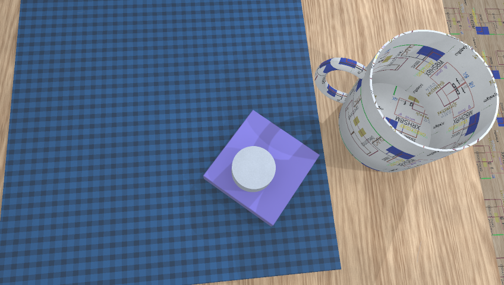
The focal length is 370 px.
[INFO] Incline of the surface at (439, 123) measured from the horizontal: 86°
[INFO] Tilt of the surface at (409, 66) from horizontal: 88°
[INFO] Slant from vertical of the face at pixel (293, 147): 90°
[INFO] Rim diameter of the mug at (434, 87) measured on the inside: 3.8 inches
